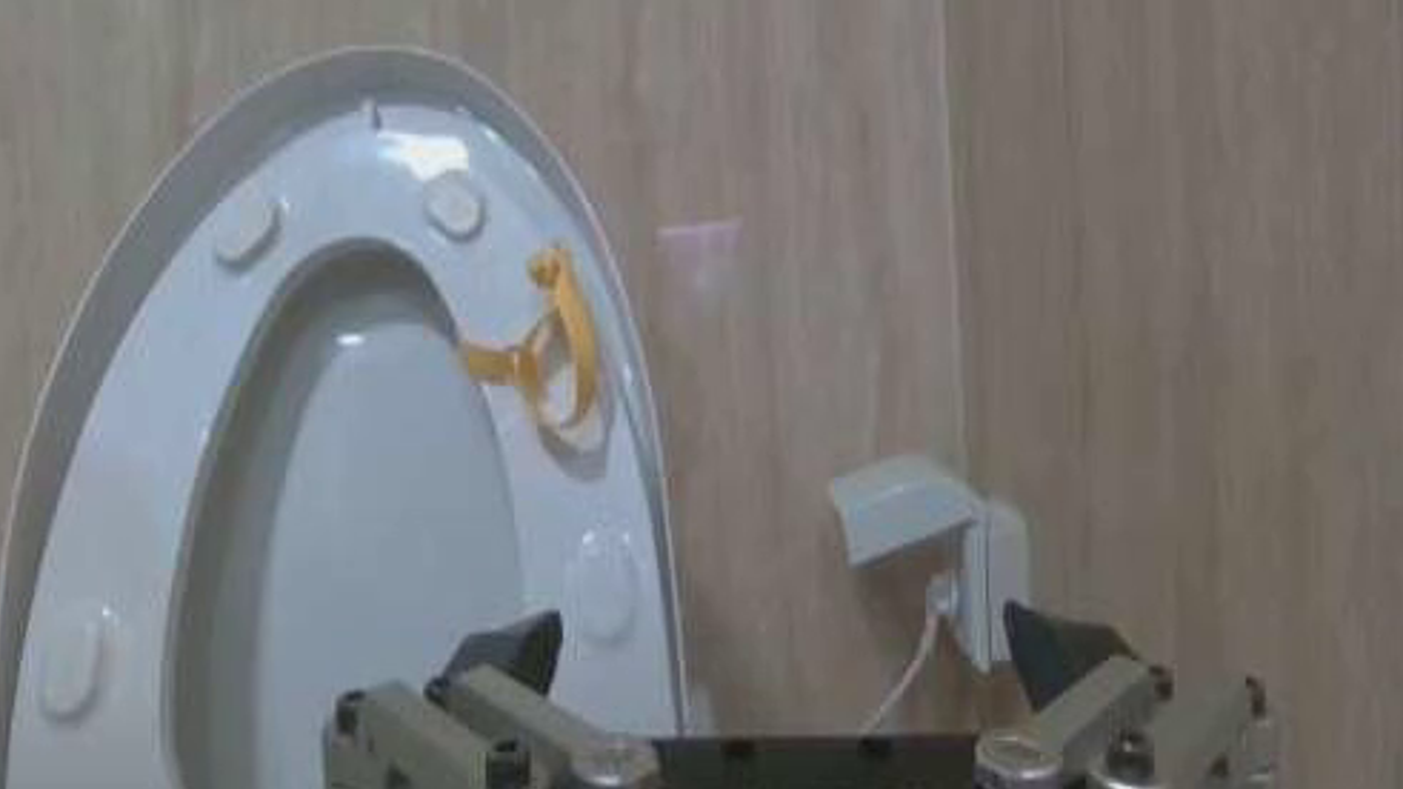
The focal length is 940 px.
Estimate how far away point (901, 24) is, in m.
0.878
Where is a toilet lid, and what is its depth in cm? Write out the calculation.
Pixel: (281, 495)
Endpoints: (9, 540), (667, 534)
Span in pixels = √((667 − 9)² + (540 − 534)²) = 658 px
Physical span ≈ 36.5 cm
Depth = focal length × physical span / span in pixels = 940 × 36.5 / 658 = 52.1 cm
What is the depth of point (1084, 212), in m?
0.624
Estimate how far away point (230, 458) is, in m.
0.551
